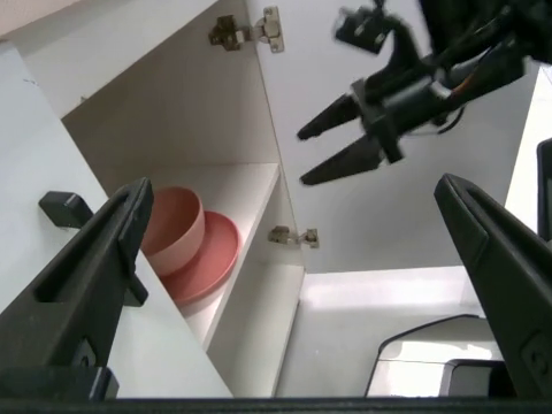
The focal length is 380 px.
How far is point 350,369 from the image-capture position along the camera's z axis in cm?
78.4

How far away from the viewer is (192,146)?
2.312 ft

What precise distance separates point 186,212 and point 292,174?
8.85 inches

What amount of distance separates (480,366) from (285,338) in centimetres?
33.6

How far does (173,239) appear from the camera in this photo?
568 millimetres

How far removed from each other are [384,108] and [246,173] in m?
0.37

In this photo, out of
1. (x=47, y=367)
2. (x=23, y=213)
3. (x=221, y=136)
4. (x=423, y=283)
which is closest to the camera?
(x=47, y=367)

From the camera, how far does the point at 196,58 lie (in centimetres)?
58.4

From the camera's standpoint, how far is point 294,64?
569 mm

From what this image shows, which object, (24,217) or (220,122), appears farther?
(220,122)

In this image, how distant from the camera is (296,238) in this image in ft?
2.61

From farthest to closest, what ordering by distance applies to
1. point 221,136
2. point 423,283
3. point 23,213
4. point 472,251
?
point 423,283
point 221,136
point 23,213
point 472,251

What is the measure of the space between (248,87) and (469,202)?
0.53 m

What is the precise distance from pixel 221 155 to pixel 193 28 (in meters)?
0.23

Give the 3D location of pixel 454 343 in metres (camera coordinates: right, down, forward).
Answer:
(0.279, 0.213, 0.584)

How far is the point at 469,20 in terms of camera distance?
30.9cm

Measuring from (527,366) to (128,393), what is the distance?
284 millimetres

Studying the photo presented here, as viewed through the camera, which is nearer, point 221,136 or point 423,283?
point 221,136

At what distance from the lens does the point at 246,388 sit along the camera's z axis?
665 mm

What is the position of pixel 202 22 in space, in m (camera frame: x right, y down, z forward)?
(-0.106, -0.267, 0.543)

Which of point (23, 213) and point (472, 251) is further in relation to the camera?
point (23, 213)

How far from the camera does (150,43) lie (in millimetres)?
324

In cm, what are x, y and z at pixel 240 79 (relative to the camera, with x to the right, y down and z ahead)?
(-5.6, -20.0, 59.4)
